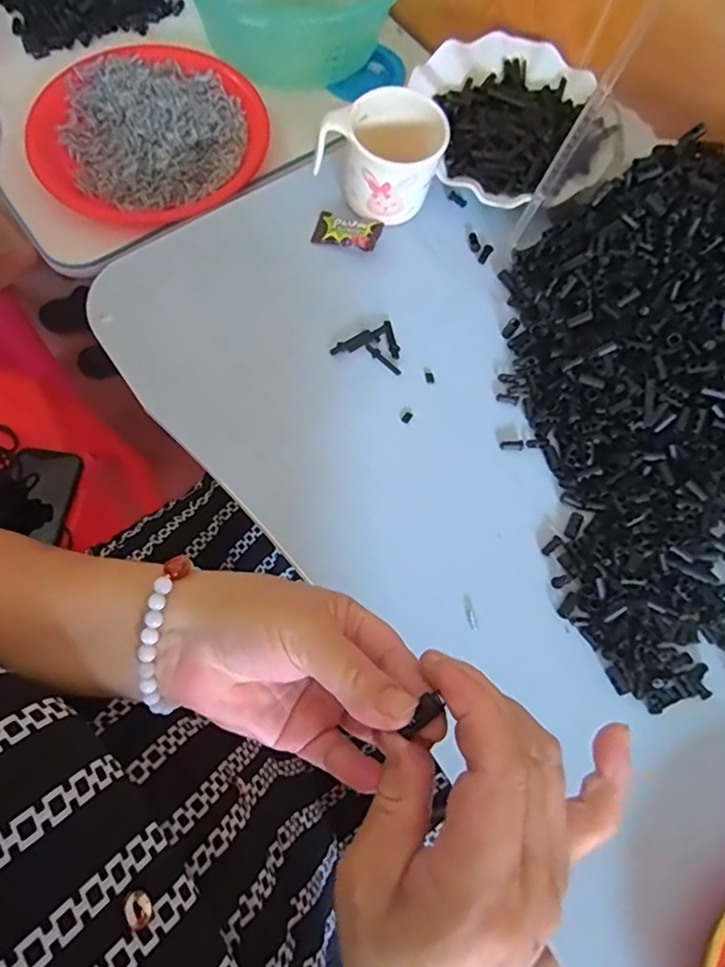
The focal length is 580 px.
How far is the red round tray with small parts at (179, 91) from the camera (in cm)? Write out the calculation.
Endpoints: (25, 135), (269, 135)
Actual span ≈ 24.2 cm
Span in pixels = 269 − 25 = 244 px
Depth = focal length × actual span ÷ span in pixels = 580 × 24.2 ÷ 244 = 57.5 cm
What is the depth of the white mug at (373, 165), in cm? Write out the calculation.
Endpoints: (386, 86), (386, 226)
Actual span ≈ 11.0 cm
Span in pixels = 226 − 86 = 140 px
Depth = focal length × actual span ÷ span in pixels = 580 × 11.0 ÷ 140 = 45.6 cm
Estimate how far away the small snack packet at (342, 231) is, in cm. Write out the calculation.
Endpoints: (315, 226), (378, 240)
Actual span ≈ 5.3 cm
Span in pixels = √((378 − 315)² + (240 − 226)²) = 65 px
Depth = focal length × actual span ÷ span in pixels = 580 × 5.3 ÷ 65 = 47.3 cm
